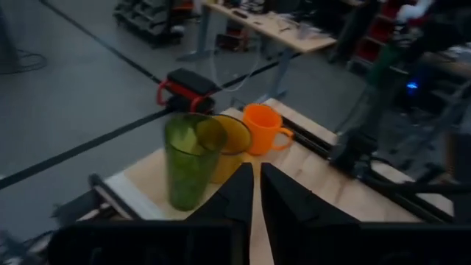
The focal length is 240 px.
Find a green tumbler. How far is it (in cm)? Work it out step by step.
Pixel: (195, 132)
Edge pixels: (166, 161), (217, 161)
Span in pixels = 217 - 166 = 51 px
Physical span ≈ 7.3 cm
Distance from the camera = focal length × physical span / span in pixels = 240 × 7.3 / 51 = 34.4 cm
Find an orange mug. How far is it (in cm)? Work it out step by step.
Pixel: (262, 115)
Edge pixels: (264, 105), (271, 149)
Span in pixels = √((271 - 264)² + (149 - 105)²) = 45 px
Physical span ≈ 10.2 cm
Distance from the camera = focal length × physical span / span in pixels = 240 × 10.2 / 45 = 54.4 cm
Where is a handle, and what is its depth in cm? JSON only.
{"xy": [277, 147], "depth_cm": 55.6}
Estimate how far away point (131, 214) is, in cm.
35.9
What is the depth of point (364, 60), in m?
4.309
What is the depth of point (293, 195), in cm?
7.3
